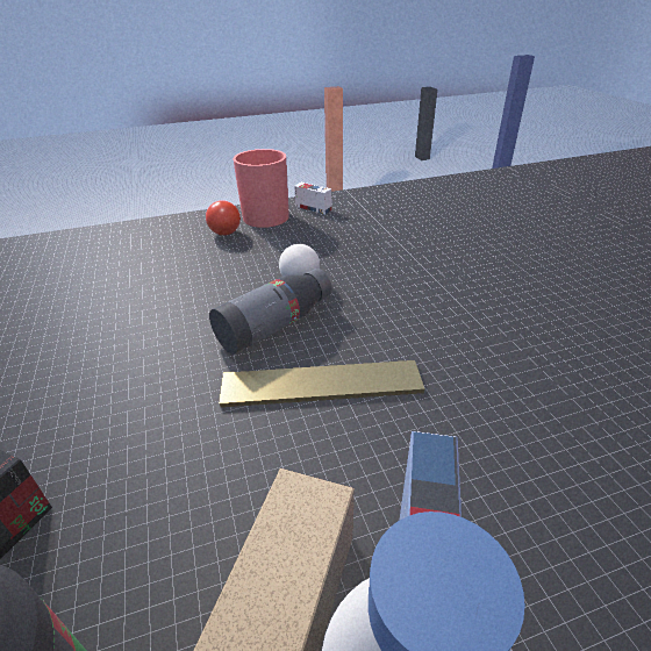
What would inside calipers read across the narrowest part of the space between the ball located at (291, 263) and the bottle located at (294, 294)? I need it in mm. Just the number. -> 7
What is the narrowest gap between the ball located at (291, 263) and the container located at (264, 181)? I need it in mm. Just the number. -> 125
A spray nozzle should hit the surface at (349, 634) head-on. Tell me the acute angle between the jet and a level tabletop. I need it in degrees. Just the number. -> 22
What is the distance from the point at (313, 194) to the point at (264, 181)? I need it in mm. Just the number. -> 83
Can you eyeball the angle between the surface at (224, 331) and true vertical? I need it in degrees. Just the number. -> 0
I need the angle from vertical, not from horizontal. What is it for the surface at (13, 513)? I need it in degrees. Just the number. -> 0
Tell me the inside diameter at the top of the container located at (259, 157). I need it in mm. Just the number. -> 61
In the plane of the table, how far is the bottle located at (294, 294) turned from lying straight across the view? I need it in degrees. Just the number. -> 43
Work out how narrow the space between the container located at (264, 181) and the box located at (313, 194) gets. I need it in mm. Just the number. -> 19
